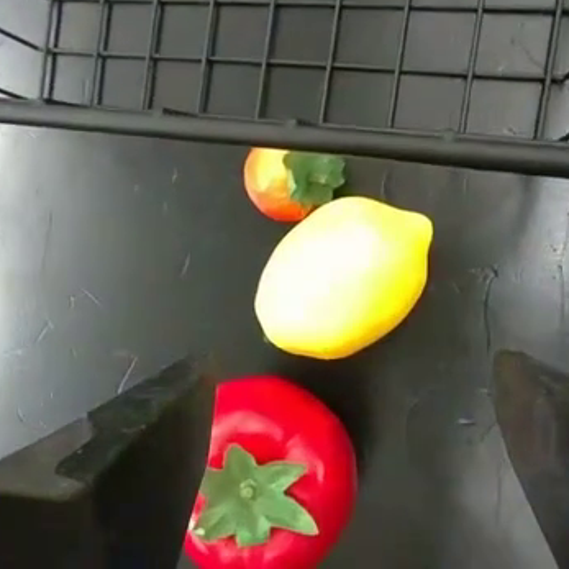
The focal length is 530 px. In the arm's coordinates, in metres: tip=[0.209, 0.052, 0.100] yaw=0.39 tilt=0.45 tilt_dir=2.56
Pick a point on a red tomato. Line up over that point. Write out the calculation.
Red tomato: at (273, 477)
Going straight down, the gripper lands at: (405, 331)
Offset right in the picture ≈ -0.035 m
Offset up in the picture ≈ -0.042 m
Picture right, in the arm's axes = (cos(yaw), sin(yaw)) = (cos(0.39), sin(0.39)) = (0.925, 0.380)
Picture up, in the arm's axes = (-sin(yaw), cos(yaw)) = (-0.380, 0.925)
Move = offset right × picture right + offset up × picture up = -0.035 × (0.925, 0.380) + (-0.042) × (-0.380, 0.925) = (-0.016, -0.052) m
Target = tip + move = (0.209, 0.052) + (-0.016, -0.052) = (0.193, 0.000) m
Length of the move = √((-0.016)² + (-0.052)²) = 0.054 m
Lined up before moving (within 0.02 m)? 0.054 ≥ 0.02, so no
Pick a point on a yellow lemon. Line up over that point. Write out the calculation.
Yellow lemon: at (345, 277)
Going straight down, the gripper lands at: (405, 331)
Offset right in the picture ≈ -0.014 m
Offset up in the picture ≈ 0.020 m
Picture right, in the arm's axes = (cos(yaw), sin(yaw)) = (cos(0.39), sin(0.39)) = (0.925, 0.380)
Picture up, in the arm's axes = (-sin(yaw), cos(yaw)) = (-0.380, 0.925)
Move = offset right × picture right + offset up × picture up = -0.014 × (0.925, 0.380) + 0.020 × (-0.380, 0.925) = (-0.021, 0.013) m
Target = tip + move = (0.209, 0.052) + (-0.021, 0.013) = (0.188, 0.065) m
Length of the move = √((-0.021)² + 0.013²) = 0.025 m
Lined up before moving (within 0.02 m)? 0.025 ≥ 0.02, so no
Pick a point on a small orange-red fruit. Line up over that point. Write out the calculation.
Small orange-red fruit: at (291, 181)
Going straight down, the gripper lands at: (405, 331)
Offset right in the picture ≈ -0.037 m
Offset up in the picture ≈ 0.055 m
Picture right, in the arm's axes = (cos(yaw), sin(yaw)) = (cos(0.39), sin(0.39)) = (0.925, 0.380)
Picture up, in the arm's axes = (-sin(yaw), cos(yaw)) = (-0.380, 0.925)
Move = offset right × picture right + offset up × picture up = -0.037 × (0.925, 0.380) + 0.055 × (-0.380, 0.925) = (-0.055, 0.037) m
Target = tip + move = (0.209, 0.052) + (-0.055, 0.037) = (0.154, 0.089) m
Length of the move = √((-0.055)² + 0.037²) = 0.066 m
Lined up before moving (within 0.02 m)? 0.066 ≥ 0.02, so no
